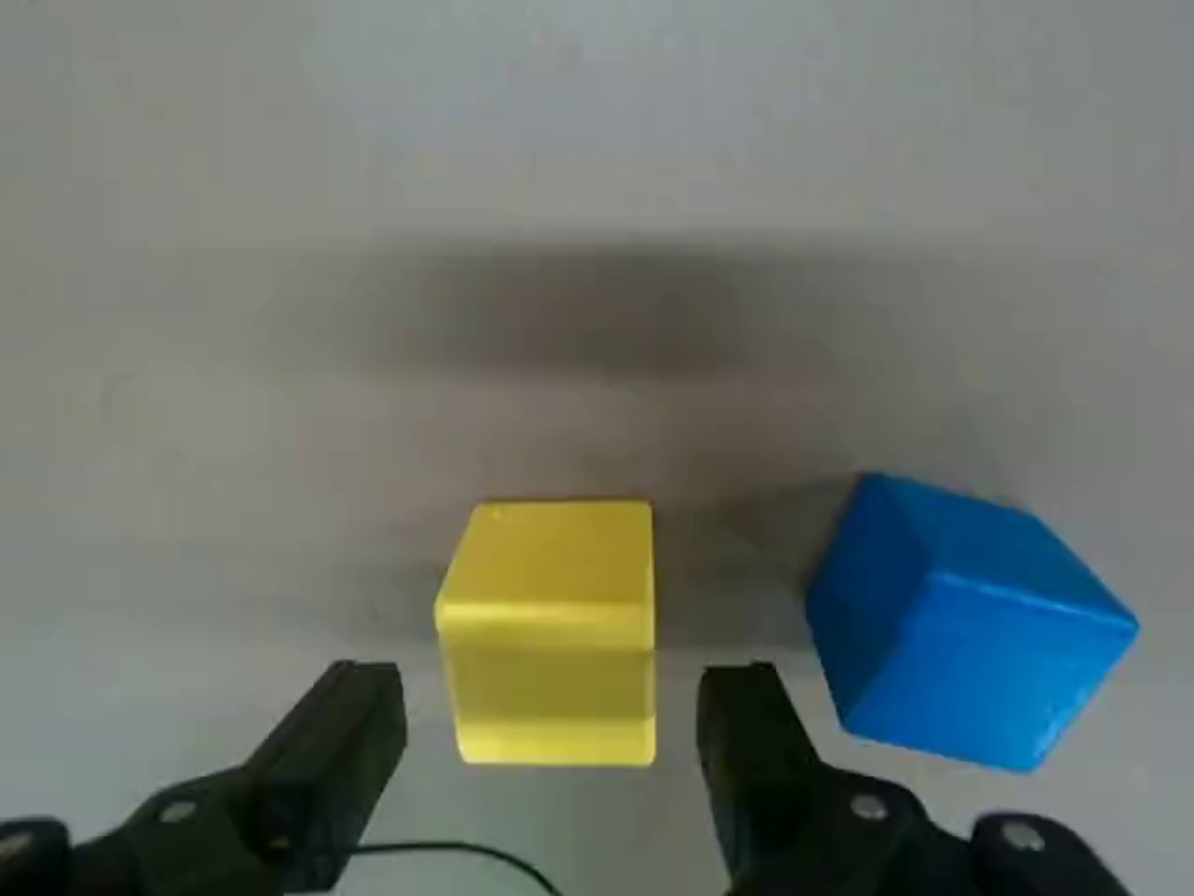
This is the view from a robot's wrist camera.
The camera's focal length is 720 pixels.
blue cube pixel ... <961, 626>
width of the yellow cube in scene ... 0.048 meters
